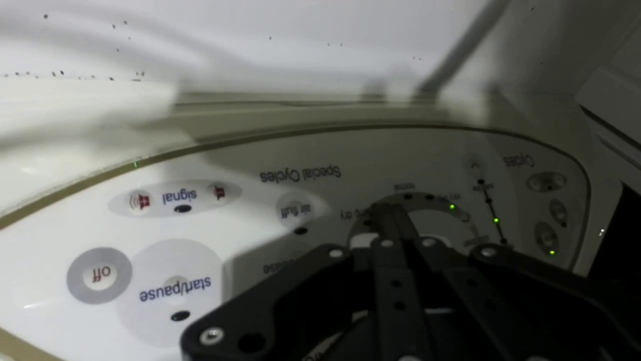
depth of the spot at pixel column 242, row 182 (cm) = 15.8
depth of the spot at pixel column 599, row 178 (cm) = 29.1
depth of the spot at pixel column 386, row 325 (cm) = 8.1
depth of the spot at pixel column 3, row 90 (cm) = 13.5
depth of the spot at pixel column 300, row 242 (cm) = 15.9
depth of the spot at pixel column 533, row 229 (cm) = 23.2
